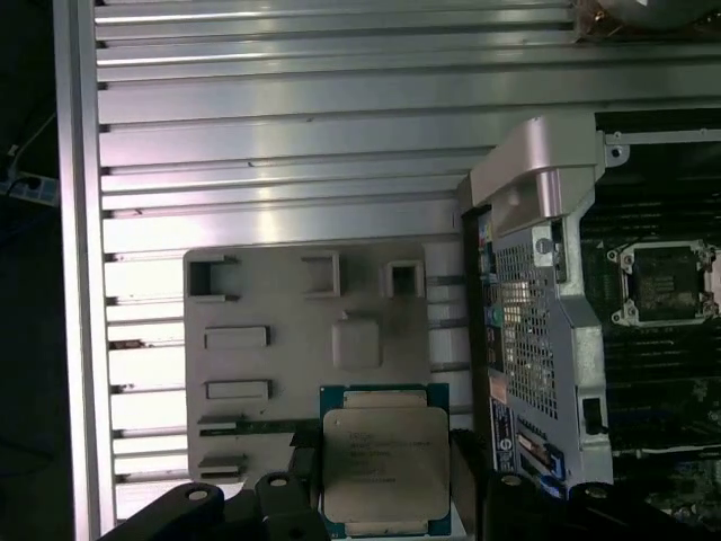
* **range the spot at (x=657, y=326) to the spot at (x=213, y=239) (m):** 0.408
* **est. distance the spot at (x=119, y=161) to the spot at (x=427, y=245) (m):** 0.293
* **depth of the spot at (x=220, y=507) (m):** 0.105
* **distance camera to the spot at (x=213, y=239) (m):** 0.407
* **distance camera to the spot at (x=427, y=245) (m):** 0.414
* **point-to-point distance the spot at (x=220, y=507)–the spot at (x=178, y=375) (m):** 0.325
